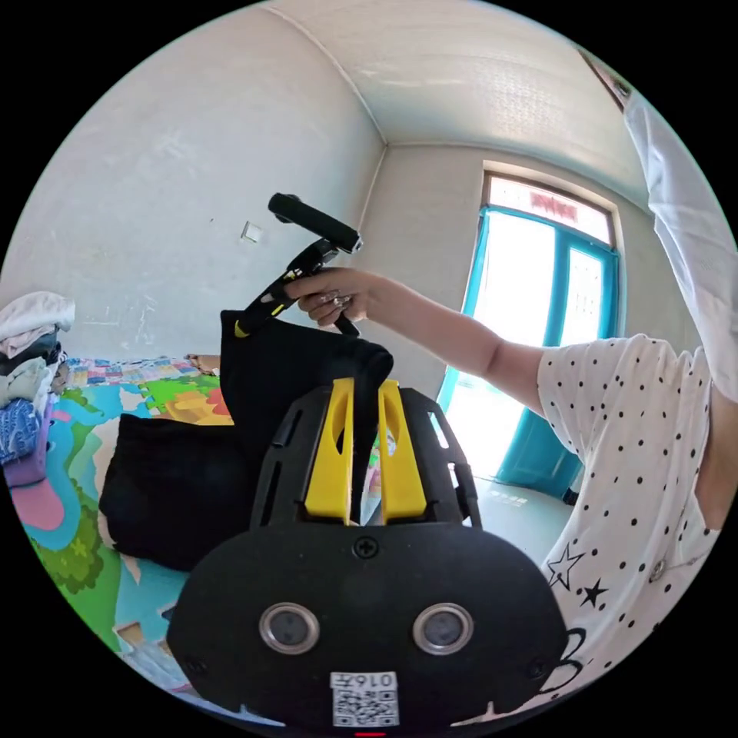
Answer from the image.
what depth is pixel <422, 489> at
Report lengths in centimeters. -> 6.5 centimeters.
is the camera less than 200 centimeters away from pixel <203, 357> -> Yes.
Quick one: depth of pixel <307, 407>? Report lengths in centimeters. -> 9.6 centimeters.
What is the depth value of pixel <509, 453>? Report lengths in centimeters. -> 192.8 centimeters.
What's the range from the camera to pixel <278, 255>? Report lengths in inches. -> 55.7 inches.
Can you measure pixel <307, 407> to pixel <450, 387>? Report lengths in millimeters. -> 2164 millimeters.
